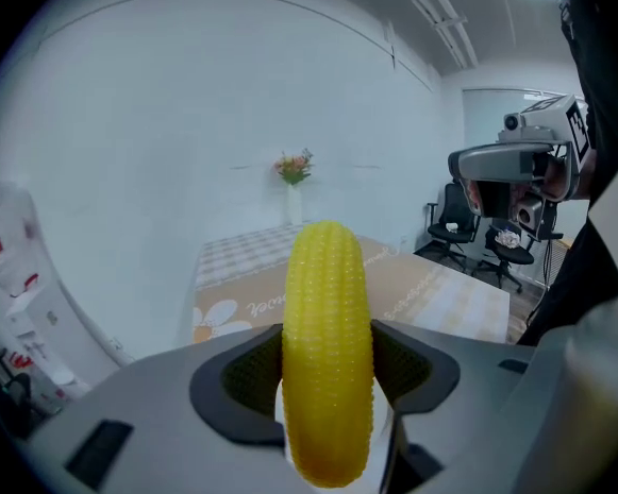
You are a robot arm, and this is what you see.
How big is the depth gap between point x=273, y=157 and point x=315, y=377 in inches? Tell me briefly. Roughly 24.9 inches farther from the camera.
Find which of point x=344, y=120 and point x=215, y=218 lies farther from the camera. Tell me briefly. That would be point x=344, y=120.
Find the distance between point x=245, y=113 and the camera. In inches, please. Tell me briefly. 22.2 inches, roughly.
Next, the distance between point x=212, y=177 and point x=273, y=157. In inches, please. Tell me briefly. I get 11.5 inches.
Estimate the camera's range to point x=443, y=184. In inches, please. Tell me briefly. Roughly 65.9 inches.
